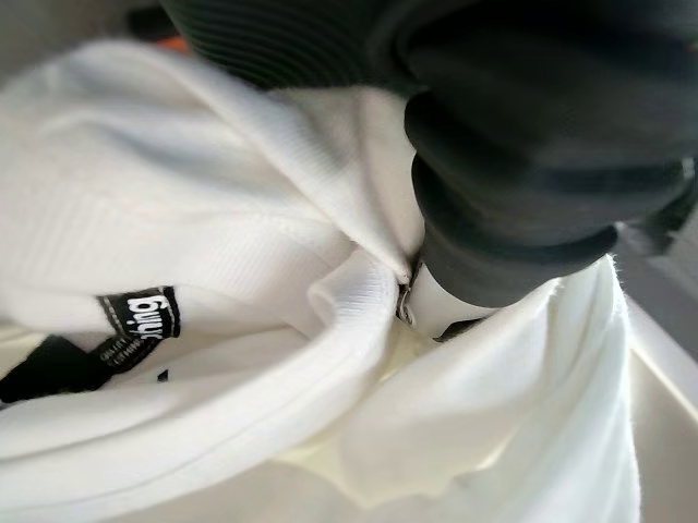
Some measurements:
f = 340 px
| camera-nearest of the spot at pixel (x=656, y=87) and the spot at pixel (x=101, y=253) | spot at pixel (x=656, y=87) |
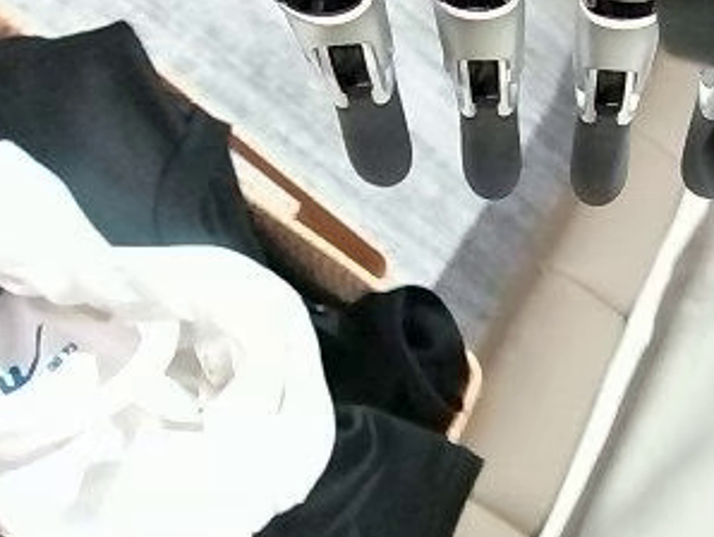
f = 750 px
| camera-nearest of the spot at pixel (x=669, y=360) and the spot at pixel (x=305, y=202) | spot at pixel (x=669, y=360) |
